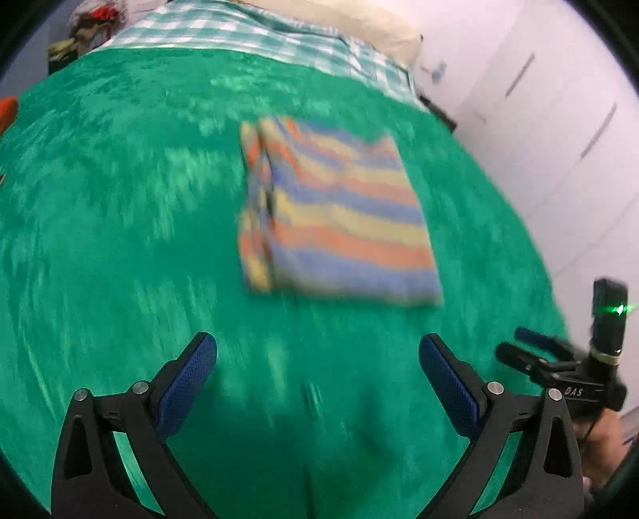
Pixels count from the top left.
What's the z-distance of pixel (264, 149) from the camera, in cm?
23.7 centimeters.
What's the z-distance of the folded striped garment at (335, 215) from the camera, in cm?
21.9 centimeters.
What's the z-distance of the green bedspread at (119, 239) from the camera, in cm?
14.3 centimeters.
What's the z-distance of pixel (155, 155) from the camera, in cm?
20.0 centimeters.
What's the z-distance of pixel (388, 141) from the camera, in cm?
30.4 centimeters.
